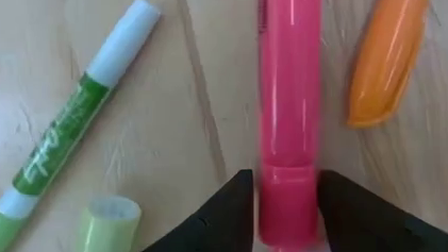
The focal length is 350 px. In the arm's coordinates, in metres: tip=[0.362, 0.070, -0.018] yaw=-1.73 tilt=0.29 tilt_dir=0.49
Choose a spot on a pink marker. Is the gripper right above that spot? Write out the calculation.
Pink marker: pixel (288, 88)
Going straight down, the gripper lands at: (289, 180)
Offset right in the image ≈ 0.000 m
Offset up in the image ≈ 0.029 m
Image right, in the arm's axes = (cos(yaw), sin(yaw)) = (cos(-1.73), sin(-1.73)) = (-0.159, -0.987)
Image up, in the arm's axes = (-sin(yaw), cos(yaw)) = (0.987, -0.159)
Move = offset right × image right + offset up × image up = 0.000 × (-0.159, -0.987) + 0.029 × (0.987, -0.159) = (0.029, -0.005) m
Target = tip + move = (0.362, 0.070) + (0.029, -0.005) = (0.391, 0.065) m
Distance to move = √(0.029² + (-0.005)²) = 0.029 m
Lined up (within 0.02 m)? 0.029 ≥ 0.02, so no
